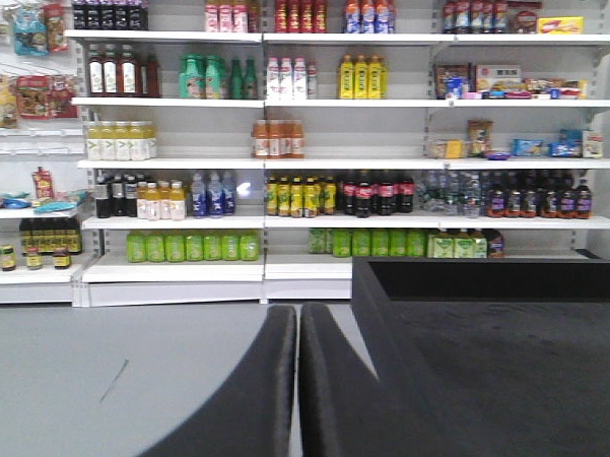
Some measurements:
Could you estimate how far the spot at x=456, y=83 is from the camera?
2.421 m.
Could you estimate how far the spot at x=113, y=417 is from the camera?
1.619 m.
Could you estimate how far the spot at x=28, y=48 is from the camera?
2.430 m.
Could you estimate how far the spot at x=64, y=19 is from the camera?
2.416 m.
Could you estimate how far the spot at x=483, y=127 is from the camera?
2.613 m.
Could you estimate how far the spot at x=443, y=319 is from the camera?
0.824 m.
